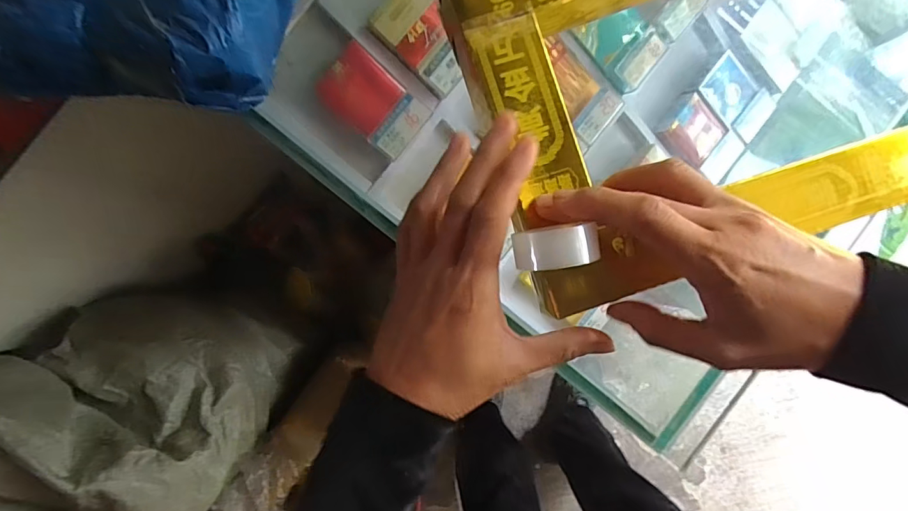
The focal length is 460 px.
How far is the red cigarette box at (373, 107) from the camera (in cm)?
39.5
